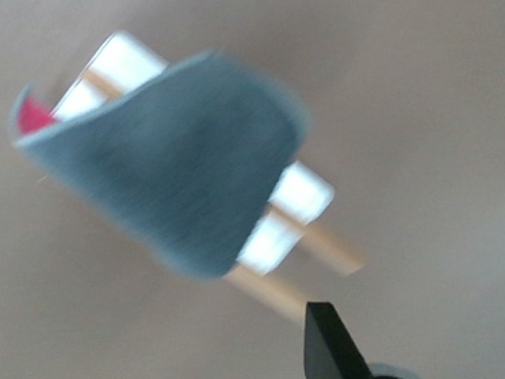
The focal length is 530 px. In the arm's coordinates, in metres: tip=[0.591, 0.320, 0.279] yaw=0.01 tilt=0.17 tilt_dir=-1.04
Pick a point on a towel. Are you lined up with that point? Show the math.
Towel: pixel (176, 168)
Going straight down, the gripper lands at: (147, 167)
Error right in the picture ≈ 0.016 m
Error up in the picture ≈ -0.002 m
Picture right, in the arm's axes = (cos(yaw), sin(yaw)) = (cos(0.01), sin(0.01)) = (1.000, 0.010)
Picture up, in the arm's axes = (-sin(yaw), cos(yaw)) = (-0.010, 1.000)
Move = error right * picture right + error up * picture up = 0.016 * (1.000, 0.010) + (-0.002) * (-0.010, 1.000) = (0.016, -0.002) m
Target = tip + move = (0.591, 0.320) + (0.016, -0.002) = (0.607, 0.318) m
Length of the move = sqrt(0.016^2 + (-0.002)^2) = 0.016 m
Lined up (within 0.02 m)? 0.016 < 0.02, so yes
